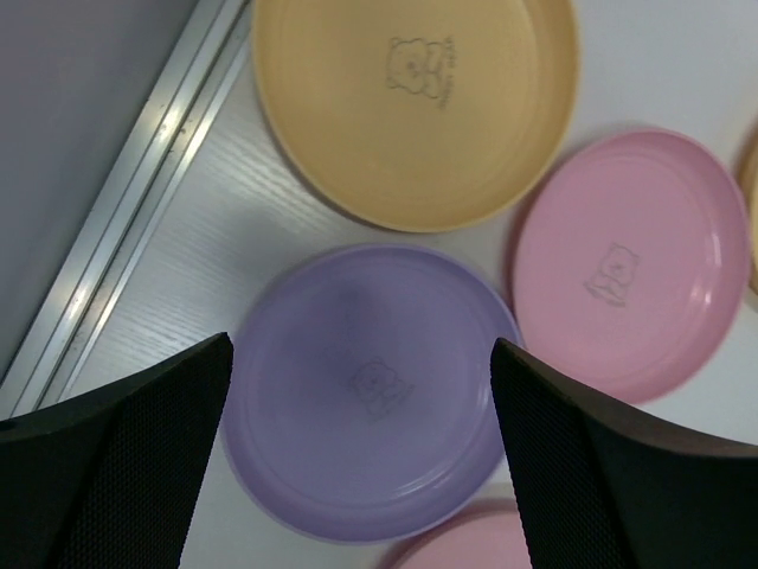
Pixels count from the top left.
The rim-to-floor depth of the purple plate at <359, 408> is 0.014 m.
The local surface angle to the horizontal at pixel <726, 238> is 44°.
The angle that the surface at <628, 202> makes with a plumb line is 88°.
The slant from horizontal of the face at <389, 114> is 2°.
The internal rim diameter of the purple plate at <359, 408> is 0.185 m.
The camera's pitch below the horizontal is 75°.
